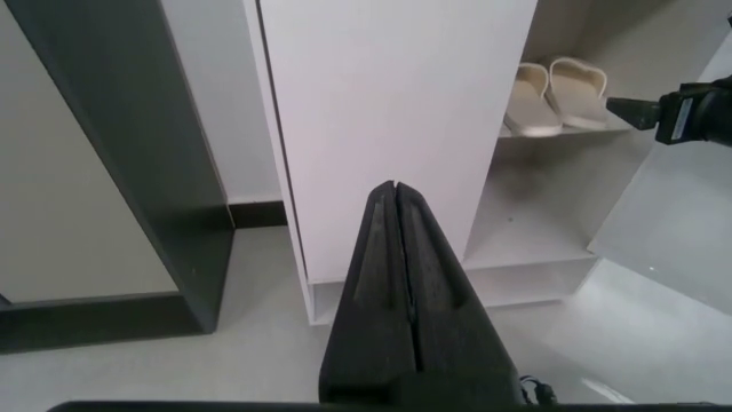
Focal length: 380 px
Input: Does the point at (18, 345) appear closer to the camera than the point at (288, 126) in this picture? Answer yes or no.
Output: no
Input: what is distance of the point at (472, 144) to the camera
Use a full sentence.
Output: The depth of the point at (472, 144) is 42.7 centimetres.
Input: Does the point at (460, 85) appear deeper in the image than the point at (321, 311)? Answer yes or no.
Output: no
Input: Straight-line distance, the point at (321, 311) to the point at (472, 144)? Use a full sentence.
Output: As the crow flies, the point at (321, 311) to the point at (472, 144) is 39.0 centimetres.
Input: What's the depth of the point at (135, 221) in this frame? Use a full sentence.
Output: By my estimate, the point at (135, 221) is 44.7 centimetres from the camera.
